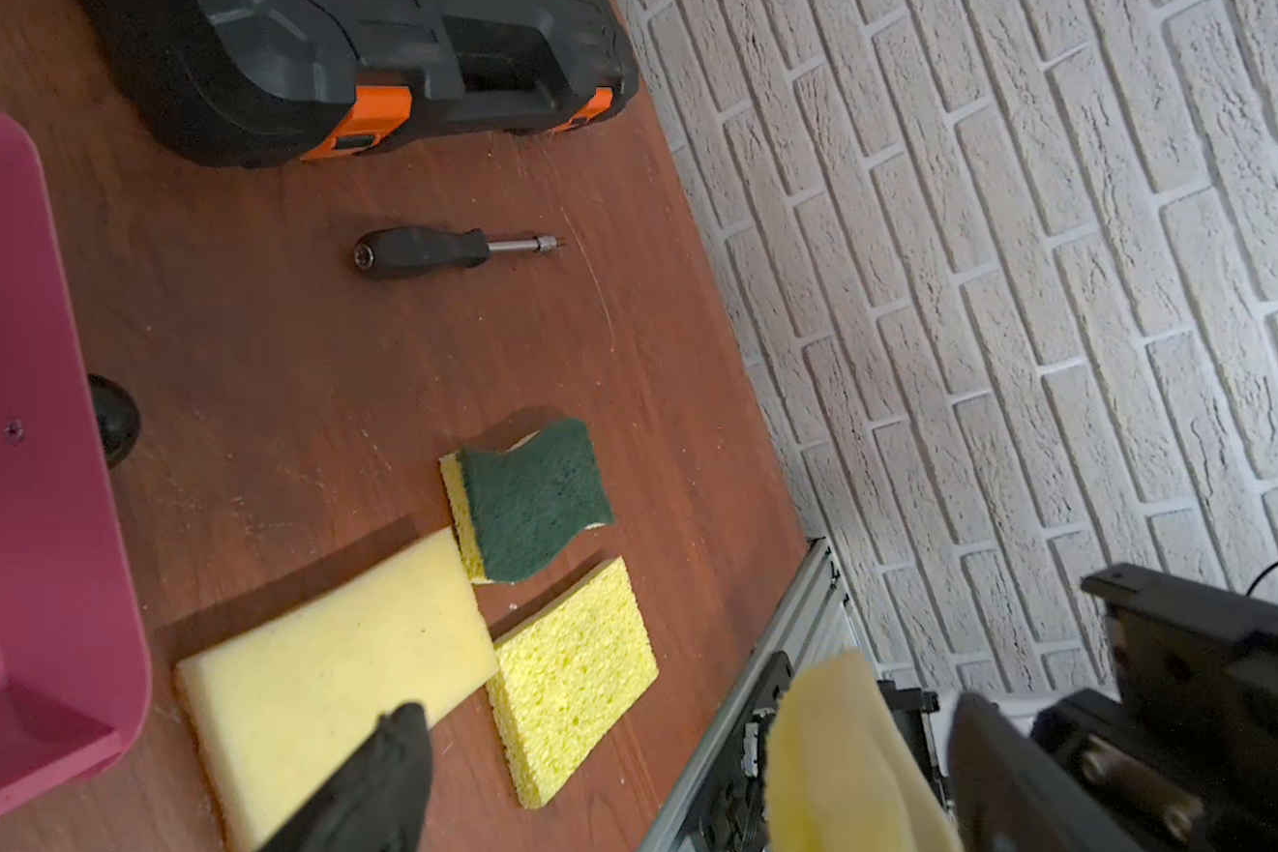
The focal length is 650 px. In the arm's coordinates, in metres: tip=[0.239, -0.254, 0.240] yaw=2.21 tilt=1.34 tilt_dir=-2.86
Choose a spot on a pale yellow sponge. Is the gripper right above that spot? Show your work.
Pale yellow sponge: at (578, 664)
Going straight down, the gripper lands at: (66, 813)
Offset right in the image ≈ 0.200 m
Offset up in the image ≈ 0.080 m
Image right, in the arm's axes = (cos(yaw), sin(yaw)) = (cos(2.21), sin(2.21)) = (-0.597, 0.803)
Image up, in the arm's axes = (-sin(yaw), cos(yaw)) = (-0.803, -0.597)
Move = offset right * image right + offset up * image up = 0.200 * (-0.597, 0.803) + 0.080 * (-0.803, -0.597) = (-0.184, 0.113) m
New position = tip + move = (0.239, -0.254) + (-0.184, 0.113) = (0.055, -0.141) m
Distance to move = sqrt((-0.184)^2 + 0.113^2) = 0.216 m
Lined up (within 0.02 m)? 0.216 >= 0.02, so no
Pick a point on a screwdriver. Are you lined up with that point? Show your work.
Screwdriver: at (397, 253)
Going straight down, the gripper lands at: (66, 813)
Offset right in the image ≈ 0.021 m
Offset up in the image ≈ 0.229 m
Image right, in the arm's axes = (cos(yaw), sin(yaw)) = (cos(2.21), sin(2.21)) = (-0.597, 0.803)
Image up, in the arm's axes = (-sin(yaw), cos(yaw)) = (-0.803, -0.597)
Move = offset right * image right + offset up * image up = 0.021 * (-0.597, 0.803) + 0.229 * (-0.803, -0.597) = (-0.196, -0.120) m
New position = tip + move = (0.239, -0.254) + (-0.196, -0.120) = (0.043, -0.374) m
Distance to move = sqrt((-0.196)^2 + (-0.120)^2) = 0.230 m
Lined up (within 0.02 m)? 0.230 >= 0.02, so no
